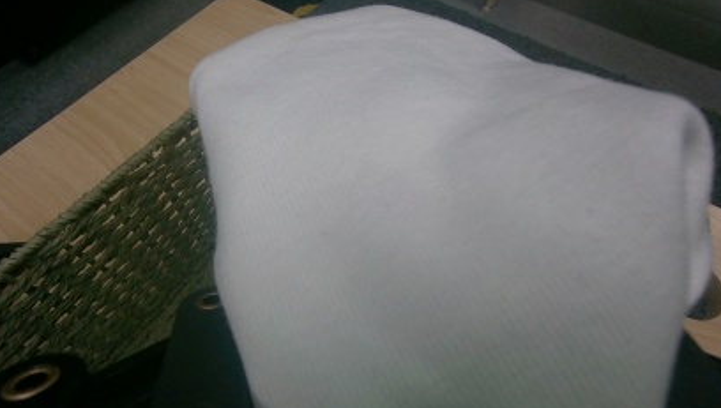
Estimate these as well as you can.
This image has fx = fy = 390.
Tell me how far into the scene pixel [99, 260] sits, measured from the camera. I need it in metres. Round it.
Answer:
0.21 m from the camera.
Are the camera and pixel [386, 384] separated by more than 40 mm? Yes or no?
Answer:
yes
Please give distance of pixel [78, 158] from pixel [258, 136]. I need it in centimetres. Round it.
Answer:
The distance is about 38 cm.
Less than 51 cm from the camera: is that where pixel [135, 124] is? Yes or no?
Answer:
yes
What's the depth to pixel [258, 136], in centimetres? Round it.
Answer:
That's 6 cm.
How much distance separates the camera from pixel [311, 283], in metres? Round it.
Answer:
Looks like 0.06 m.
